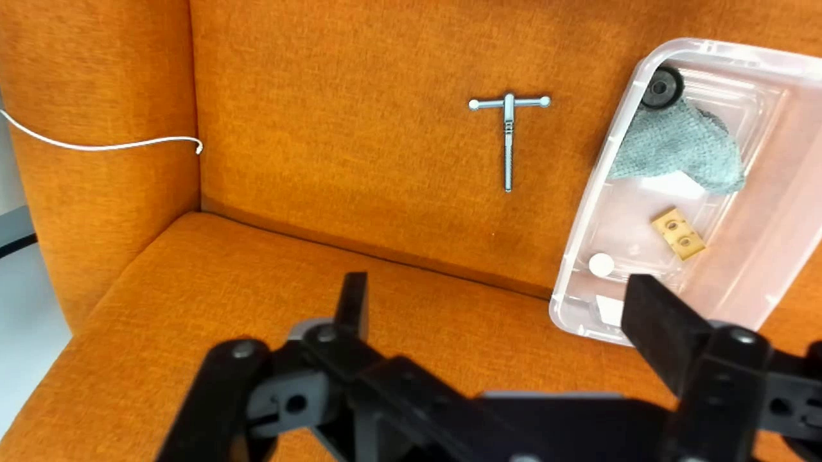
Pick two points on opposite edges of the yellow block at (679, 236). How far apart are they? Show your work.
Physical size ≈ 8.2 cm
Opposite edges: (661, 214), (695, 255)
Size in pixels = √((695 − 661)² + (255 − 214)²) = 53 px
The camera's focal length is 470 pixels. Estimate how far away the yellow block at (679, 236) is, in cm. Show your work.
Distance = focal length × physical size / size in pixels = 470 × 8.2 / 53 = 72.7 cm
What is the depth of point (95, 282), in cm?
79.8
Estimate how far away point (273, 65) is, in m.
0.724
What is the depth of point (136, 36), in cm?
65.3
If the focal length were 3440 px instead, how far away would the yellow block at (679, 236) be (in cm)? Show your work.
Distance = focal length × physical size / size in pixels = 3440 × 8.2 / 53 = 532.2 cm
